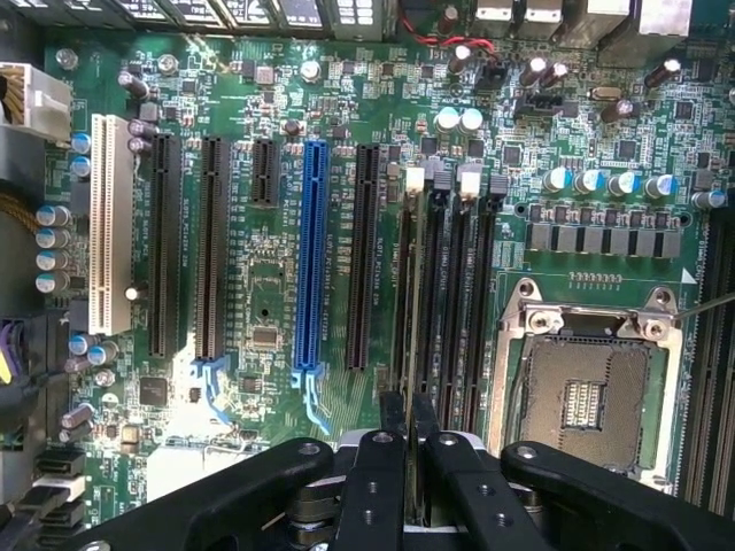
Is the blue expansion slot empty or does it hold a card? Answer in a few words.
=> It is empty.
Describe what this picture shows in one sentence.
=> A black gripper reaches over a green computer circuit board fitted with expansion slots, memory slots and a processor socket.
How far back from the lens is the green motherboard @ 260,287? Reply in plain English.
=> Somewhere near 18.8 centimetres.
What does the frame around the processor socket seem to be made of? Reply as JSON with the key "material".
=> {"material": "metal"}
